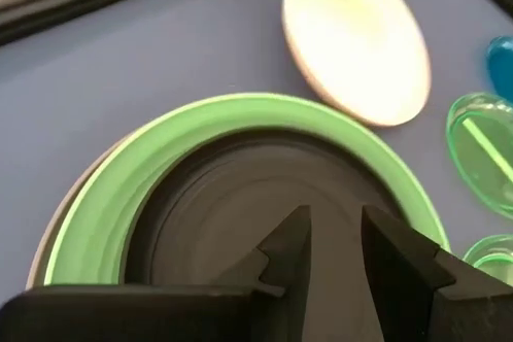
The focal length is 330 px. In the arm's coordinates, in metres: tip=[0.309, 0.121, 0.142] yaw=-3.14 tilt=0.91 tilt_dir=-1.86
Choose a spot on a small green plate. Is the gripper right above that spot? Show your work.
Small green plate: at (87, 252)
Where the gripper would land: (244, 286)
Offset right in the image ≈ -0.096 m
Offset up in the image ≈ 0.008 m
Image right, in the arm's axes = (cos(yaw), sin(yaw)) = (cos(-3.14), sin(-3.14)) = (-1.000, -0.002)
Image up, in the arm's axes = (-sin(yaw), cos(yaw)) = (0.002, -1.000)
Move = offset right × image right + offset up × image up = -0.096 × (-1.000, -0.002) + 0.008 × (0.002, -1.000) = (0.096, -0.008) m
Goal = tip + move = (0.309, 0.121) + (0.096, -0.008) = (0.405, 0.113) m
Length of the move = √(0.096² + (-0.008)²) = 0.096 m
Lined up (within 0.02 m)? 0.096 ≥ 0.02, so no
